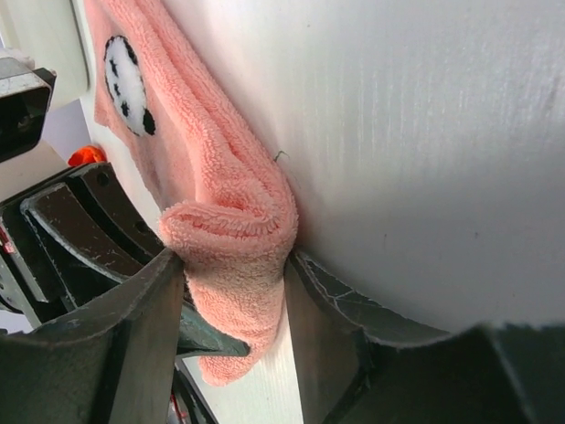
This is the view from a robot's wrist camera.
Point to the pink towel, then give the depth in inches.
column 235, row 214, 5 inches
